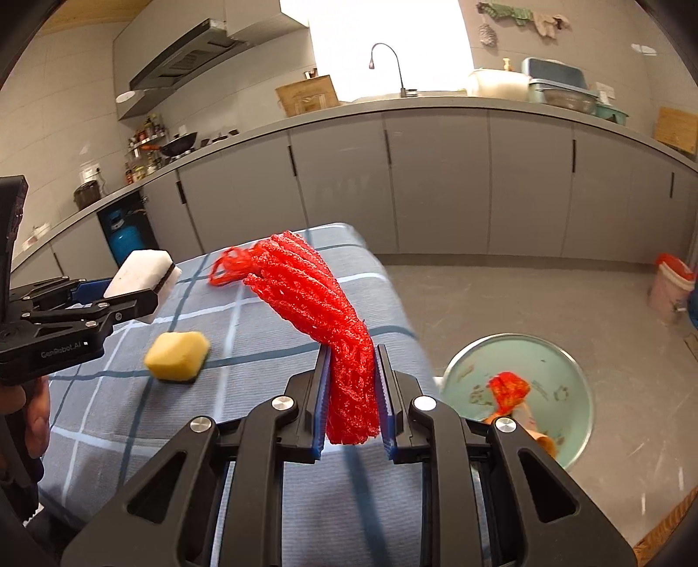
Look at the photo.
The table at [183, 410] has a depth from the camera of 0.19 m.
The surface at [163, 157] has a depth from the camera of 1.78 m.
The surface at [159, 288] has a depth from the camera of 0.16 m.
